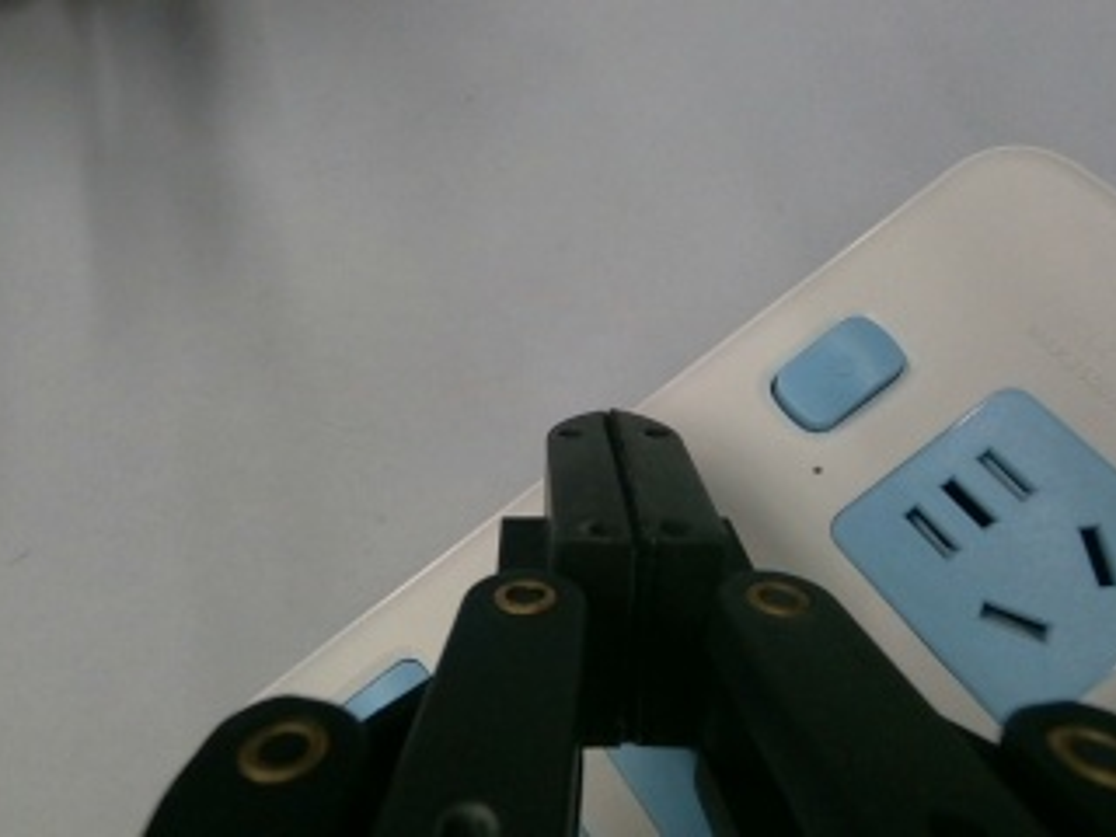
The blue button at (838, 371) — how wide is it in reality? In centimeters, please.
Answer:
Approximately 1.2 centimeters
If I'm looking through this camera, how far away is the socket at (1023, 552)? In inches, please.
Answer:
Approximately 3.8 inches
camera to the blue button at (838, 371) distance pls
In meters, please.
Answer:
Approximately 0.111 meters
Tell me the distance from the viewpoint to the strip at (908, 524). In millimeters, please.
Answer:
Approximately 102 millimeters
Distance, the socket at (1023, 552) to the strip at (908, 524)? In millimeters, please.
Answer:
Approximately 14 millimeters
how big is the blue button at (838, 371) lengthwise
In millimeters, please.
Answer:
Approximately 19 millimeters
